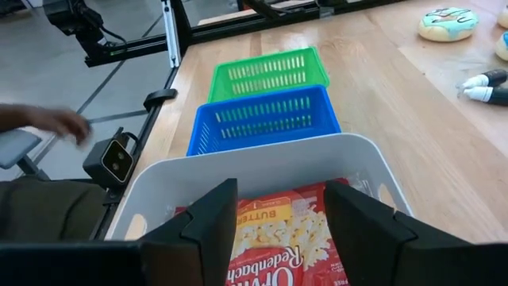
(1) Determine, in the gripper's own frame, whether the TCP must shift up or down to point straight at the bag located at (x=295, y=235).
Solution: down
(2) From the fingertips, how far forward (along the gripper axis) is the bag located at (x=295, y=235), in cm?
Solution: 6.0 cm
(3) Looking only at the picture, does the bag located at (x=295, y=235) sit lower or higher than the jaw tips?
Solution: lower
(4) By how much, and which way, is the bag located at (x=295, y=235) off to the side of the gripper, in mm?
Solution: 20 mm to the right
